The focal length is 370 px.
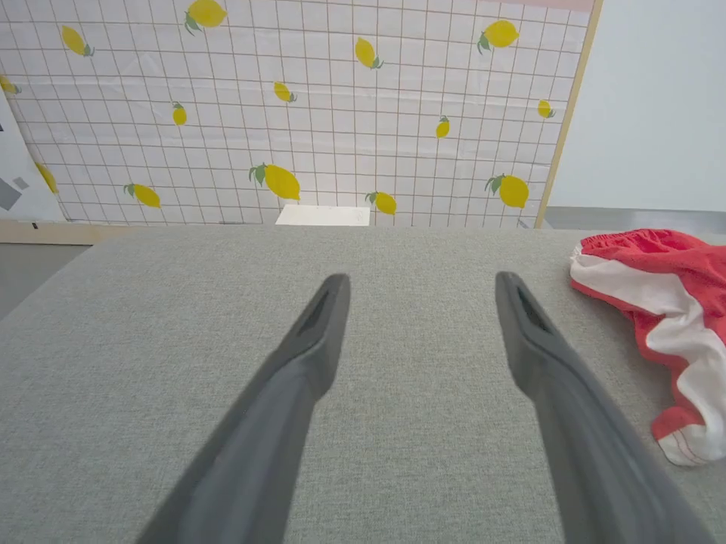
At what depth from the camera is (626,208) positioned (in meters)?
1.133

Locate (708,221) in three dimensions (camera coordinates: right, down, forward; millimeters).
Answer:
(1229, -180, 1142)

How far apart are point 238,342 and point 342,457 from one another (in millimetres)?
124

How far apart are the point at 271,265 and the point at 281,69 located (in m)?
0.600

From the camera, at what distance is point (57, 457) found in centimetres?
23.2

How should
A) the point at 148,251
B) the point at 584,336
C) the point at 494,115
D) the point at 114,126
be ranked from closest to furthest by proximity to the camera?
1. the point at 584,336
2. the point at 148,251
3. the point at 494,115
4. the point at 114,126

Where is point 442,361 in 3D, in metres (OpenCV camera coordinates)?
(0.059, 0.066, 0.269)

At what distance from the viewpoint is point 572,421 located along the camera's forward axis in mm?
61

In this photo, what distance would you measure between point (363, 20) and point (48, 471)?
2.692ft

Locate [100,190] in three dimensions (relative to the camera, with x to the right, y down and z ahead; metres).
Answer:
(-0.664, -0.209, 0.996)

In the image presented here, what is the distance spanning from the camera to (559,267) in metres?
0.366

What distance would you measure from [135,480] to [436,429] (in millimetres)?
172

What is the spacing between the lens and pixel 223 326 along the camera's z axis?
31.1 centimetres

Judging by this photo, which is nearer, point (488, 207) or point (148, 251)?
point (148, 251)

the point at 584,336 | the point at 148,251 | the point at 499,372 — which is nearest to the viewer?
the point at 499,372

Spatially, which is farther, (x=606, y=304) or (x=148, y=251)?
(x=148, y=251)

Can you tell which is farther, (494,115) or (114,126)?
(114,126)

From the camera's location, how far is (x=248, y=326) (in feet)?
1.014

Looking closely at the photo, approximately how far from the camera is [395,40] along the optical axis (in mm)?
742

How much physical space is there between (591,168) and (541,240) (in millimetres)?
857

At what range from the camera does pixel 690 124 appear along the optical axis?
3.138 ft

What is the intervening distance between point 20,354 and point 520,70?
91.3 centimetres

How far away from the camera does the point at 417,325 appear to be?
0.985 ft
